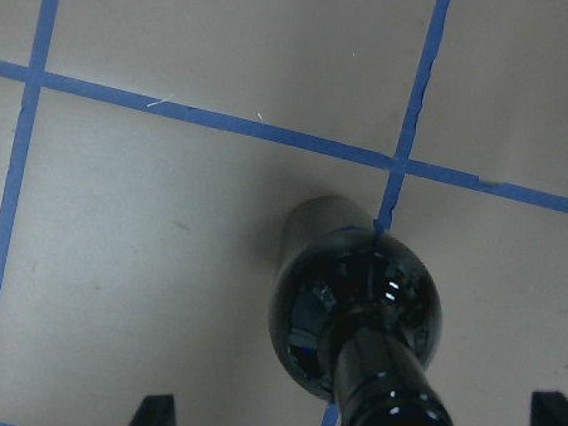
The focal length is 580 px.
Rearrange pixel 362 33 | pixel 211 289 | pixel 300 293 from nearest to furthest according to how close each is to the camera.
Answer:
1. pixel 300 293
2. pixel 362 33
3. pixel 211 289

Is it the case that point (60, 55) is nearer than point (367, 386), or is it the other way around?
point (367, 386)

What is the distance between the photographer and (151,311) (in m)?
0.396

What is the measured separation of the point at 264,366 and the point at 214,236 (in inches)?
3.79

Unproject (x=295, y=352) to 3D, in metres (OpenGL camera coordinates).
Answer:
(0.005, -0.054, -0.229)

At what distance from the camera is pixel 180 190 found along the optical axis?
38.4 centimetres

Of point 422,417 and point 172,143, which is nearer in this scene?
point 422,417

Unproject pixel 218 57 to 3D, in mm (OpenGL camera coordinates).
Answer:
(-42, 100, -371)

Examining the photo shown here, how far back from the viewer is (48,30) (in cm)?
36.8

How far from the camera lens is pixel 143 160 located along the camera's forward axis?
381 millimetres

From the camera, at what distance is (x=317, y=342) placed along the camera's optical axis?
0.720 ft

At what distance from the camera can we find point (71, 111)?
0.376 metres

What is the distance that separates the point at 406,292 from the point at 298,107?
0.600 ft

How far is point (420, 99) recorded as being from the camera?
0.375m

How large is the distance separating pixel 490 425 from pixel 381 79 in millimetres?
254

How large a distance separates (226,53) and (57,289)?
192 mm

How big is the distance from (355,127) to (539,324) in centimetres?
18.8

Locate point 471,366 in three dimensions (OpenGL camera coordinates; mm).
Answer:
(131, -107, -404)

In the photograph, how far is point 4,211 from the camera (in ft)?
1.265

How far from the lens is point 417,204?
1.266 feet

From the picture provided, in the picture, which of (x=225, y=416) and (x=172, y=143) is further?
(x=225, y=416)

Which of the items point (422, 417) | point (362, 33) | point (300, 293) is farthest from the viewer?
point (362, 33)

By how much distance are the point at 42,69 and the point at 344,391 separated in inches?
11.87
